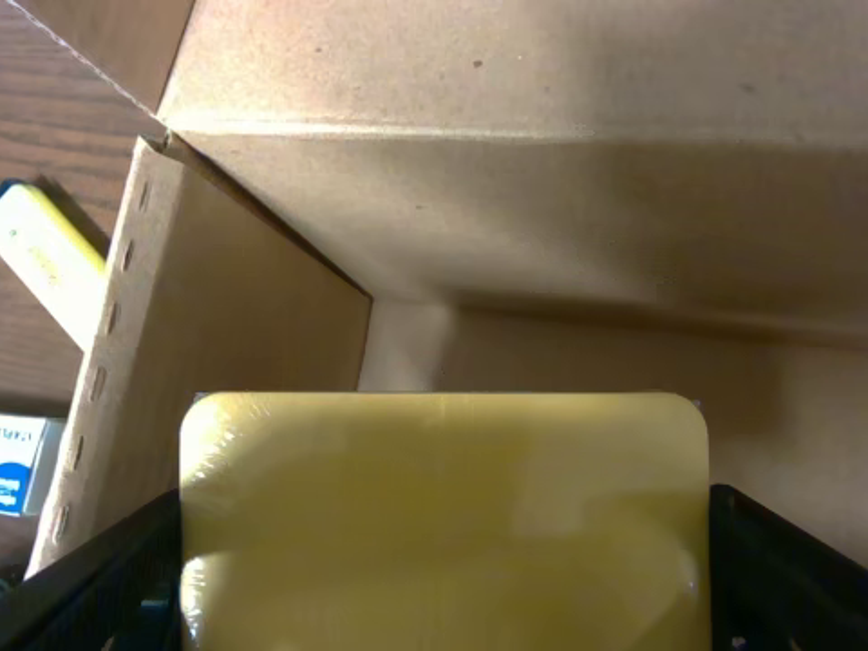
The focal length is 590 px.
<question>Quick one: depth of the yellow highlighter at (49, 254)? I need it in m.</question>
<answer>0.204</answer>
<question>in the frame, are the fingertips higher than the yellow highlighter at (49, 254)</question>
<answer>no</answer>
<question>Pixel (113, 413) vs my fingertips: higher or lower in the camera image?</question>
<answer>higher</answer>
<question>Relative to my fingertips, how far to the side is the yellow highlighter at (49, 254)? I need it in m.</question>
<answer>left by 0.138</answer>
